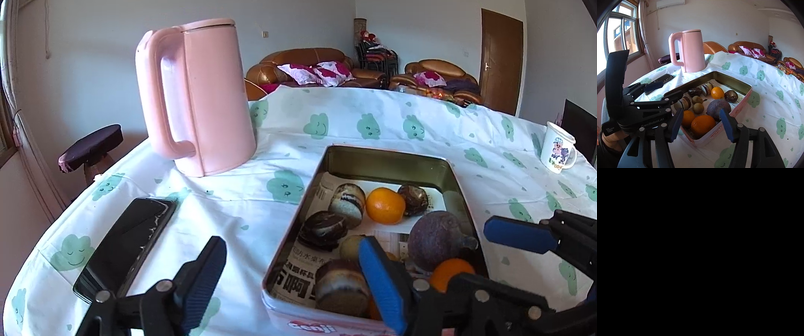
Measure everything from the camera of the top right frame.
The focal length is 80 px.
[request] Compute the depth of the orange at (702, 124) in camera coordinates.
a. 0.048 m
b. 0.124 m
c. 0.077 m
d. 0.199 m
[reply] b
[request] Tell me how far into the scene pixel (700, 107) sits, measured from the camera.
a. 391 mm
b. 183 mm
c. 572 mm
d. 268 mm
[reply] b
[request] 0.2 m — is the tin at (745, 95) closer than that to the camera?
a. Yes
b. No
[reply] a
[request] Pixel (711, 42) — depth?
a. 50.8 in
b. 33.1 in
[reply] a
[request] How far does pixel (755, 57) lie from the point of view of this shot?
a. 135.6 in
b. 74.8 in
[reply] b
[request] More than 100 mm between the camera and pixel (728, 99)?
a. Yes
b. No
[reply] a
